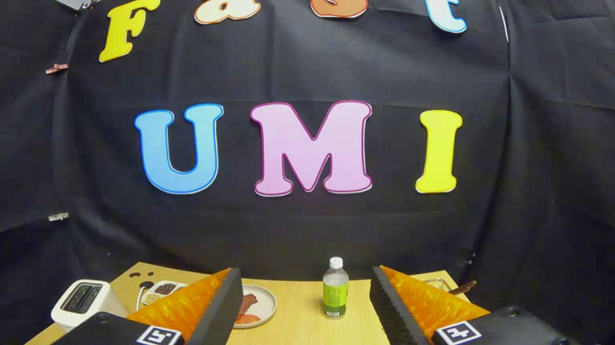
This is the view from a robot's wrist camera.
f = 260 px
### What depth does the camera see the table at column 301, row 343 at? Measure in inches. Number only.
19.6

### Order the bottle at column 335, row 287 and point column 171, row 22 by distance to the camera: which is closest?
bottle at column 335, row 287

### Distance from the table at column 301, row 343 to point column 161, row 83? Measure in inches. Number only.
39.2

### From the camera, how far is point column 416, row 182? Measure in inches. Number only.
32.3

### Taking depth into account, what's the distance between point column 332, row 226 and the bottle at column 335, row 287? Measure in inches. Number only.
11.4

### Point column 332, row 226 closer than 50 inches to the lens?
Yes.

